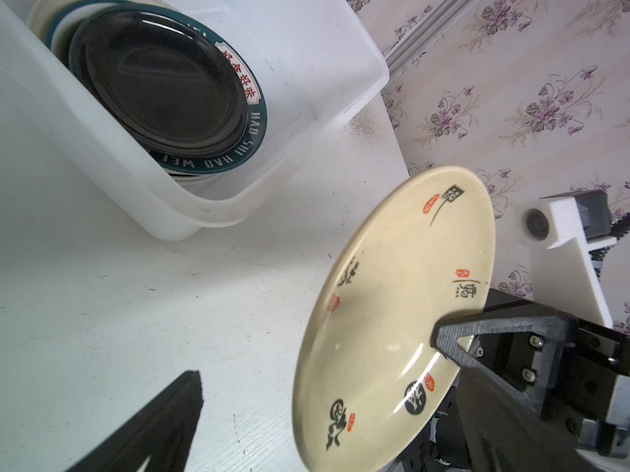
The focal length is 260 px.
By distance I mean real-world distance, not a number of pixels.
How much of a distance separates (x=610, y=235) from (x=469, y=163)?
538mm

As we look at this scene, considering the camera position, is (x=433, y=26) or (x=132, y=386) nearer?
(x=132, y=386)

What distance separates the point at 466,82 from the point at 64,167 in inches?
30.08

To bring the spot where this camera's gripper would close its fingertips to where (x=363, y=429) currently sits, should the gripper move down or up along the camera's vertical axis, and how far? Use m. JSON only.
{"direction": "down", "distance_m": 0.047}

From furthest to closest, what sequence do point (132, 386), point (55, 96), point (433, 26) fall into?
1. point (433, 26)
2. point (132, 386)
3. point (55, 96)

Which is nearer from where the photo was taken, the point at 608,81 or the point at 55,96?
the point at 55,96

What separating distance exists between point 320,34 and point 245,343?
449mm

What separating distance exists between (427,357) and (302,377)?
0.114m

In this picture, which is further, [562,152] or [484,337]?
[562,152]

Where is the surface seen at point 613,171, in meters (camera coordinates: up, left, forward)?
(0.115, -0.572, 0.467)

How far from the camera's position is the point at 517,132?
0.565 meters

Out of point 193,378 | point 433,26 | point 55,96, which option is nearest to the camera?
point 193,378

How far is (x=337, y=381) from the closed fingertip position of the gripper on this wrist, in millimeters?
34

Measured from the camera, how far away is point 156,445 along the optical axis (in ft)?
0.247

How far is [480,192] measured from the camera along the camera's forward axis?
0.431 ft

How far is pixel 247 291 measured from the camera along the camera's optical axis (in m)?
0.333

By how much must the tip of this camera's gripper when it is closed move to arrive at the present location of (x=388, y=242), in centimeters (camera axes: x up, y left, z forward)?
(4.7, -2.8, 2.6)

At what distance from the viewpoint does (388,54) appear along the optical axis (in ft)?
2.372

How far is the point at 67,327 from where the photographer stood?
0.767 feet

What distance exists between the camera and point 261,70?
1.490 ft

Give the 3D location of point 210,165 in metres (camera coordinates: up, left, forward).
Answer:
(0.071, 0.110, 0.292)

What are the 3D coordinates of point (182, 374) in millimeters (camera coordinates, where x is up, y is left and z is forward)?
(-43, 43, 92)

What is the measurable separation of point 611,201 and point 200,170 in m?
0.718

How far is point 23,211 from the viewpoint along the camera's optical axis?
0.238m

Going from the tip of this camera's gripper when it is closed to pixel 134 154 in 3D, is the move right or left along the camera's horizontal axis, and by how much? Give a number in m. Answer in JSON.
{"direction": "left", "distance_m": 0.110}

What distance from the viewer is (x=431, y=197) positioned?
11.9 cm

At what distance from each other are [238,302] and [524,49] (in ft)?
2.410
